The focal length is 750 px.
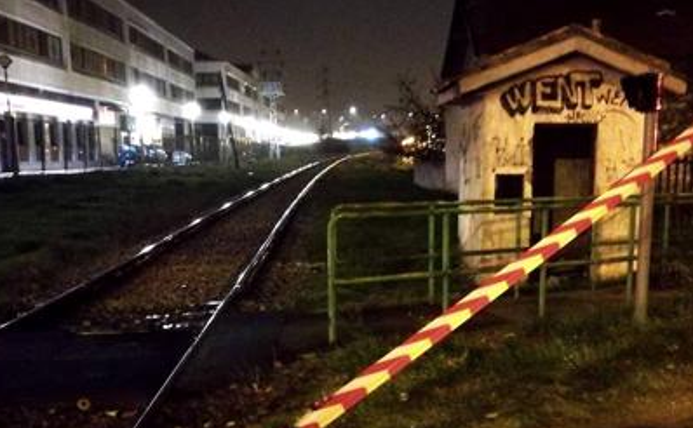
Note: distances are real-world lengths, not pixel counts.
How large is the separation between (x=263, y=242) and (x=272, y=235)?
284mm

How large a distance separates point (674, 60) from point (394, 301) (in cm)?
1518

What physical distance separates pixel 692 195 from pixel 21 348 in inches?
301

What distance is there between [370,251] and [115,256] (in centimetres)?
454

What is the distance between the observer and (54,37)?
170ft

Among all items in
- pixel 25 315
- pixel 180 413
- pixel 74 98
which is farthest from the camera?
pixel 74 98

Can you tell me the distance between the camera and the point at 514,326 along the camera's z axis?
7430 mm

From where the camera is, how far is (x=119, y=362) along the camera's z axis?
7.29m

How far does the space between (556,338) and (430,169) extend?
76.0ft

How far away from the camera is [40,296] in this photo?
34.4 ft

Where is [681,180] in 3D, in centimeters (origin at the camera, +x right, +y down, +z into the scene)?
(703, -72, 1528)

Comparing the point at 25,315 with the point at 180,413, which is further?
the point at 25,315

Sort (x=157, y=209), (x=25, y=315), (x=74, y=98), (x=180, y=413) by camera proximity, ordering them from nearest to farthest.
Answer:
(x=180, y=413) < (x=25, y=315) < (x=157, y=209) < (x=74, y=98)

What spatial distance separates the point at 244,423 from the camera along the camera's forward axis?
5561 mm

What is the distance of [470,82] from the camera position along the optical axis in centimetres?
934

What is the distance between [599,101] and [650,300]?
9.27 ft

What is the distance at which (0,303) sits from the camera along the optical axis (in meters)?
10.00

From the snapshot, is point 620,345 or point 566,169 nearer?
point 620,345

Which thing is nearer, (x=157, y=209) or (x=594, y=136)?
(x=594, y=136)

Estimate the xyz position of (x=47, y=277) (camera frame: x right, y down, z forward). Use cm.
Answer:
(-454, 98, 1189)

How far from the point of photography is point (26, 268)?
483 inches

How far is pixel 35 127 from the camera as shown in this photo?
47262 mm

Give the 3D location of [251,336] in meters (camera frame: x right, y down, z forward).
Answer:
(-0.97, 1.27, 7.83)
